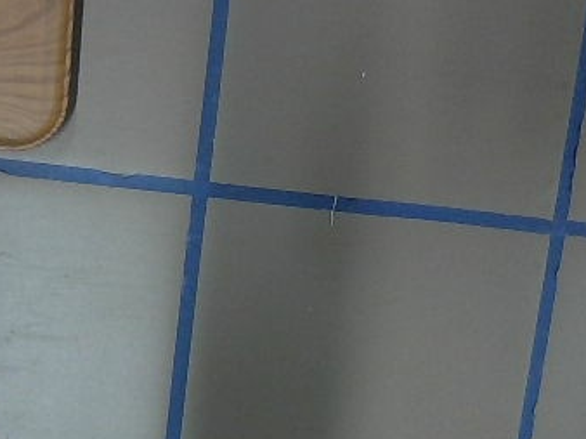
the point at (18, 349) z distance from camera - 50.2 cm.
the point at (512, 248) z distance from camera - 54.7 cm.
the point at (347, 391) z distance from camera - 53.7 cm.
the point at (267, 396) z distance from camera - 52.9 cm.
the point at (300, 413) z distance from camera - 53.3 cm.
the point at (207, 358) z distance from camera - 52.1 cm.
